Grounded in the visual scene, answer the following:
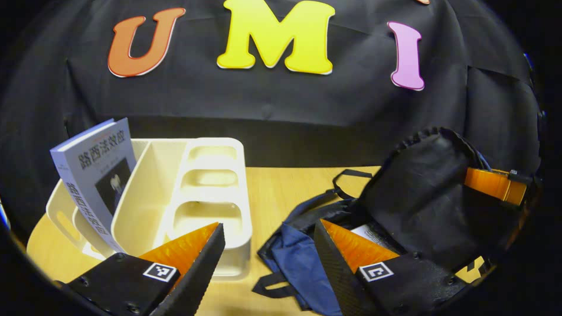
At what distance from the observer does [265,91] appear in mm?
508

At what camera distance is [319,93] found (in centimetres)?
52.1

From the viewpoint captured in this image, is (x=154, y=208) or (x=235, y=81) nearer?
(x=154, y=208)

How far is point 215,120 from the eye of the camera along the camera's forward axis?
0.516 meters

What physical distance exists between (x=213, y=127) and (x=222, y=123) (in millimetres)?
31

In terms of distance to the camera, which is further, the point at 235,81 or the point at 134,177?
the point at 235,81

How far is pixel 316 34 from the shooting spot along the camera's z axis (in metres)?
0.434

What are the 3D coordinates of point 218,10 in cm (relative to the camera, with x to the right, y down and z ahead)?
(-18.2, -50.6, 37.4)

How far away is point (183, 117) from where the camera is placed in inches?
19.60

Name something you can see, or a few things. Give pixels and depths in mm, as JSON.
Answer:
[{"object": "light wooden worktop", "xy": [283, 192], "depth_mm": 487}]

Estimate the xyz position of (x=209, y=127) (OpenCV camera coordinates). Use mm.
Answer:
(-212, -103, 522)

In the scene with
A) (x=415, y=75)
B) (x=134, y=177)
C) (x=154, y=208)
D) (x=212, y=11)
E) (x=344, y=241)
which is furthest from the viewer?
(x=415, y=75)

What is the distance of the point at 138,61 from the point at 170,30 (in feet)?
0.506

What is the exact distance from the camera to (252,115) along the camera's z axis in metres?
0.528

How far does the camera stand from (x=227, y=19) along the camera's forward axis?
15.47 inches

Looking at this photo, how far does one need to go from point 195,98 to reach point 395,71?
654 mm

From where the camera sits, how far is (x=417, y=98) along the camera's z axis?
0.509 m

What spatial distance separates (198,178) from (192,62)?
416mm
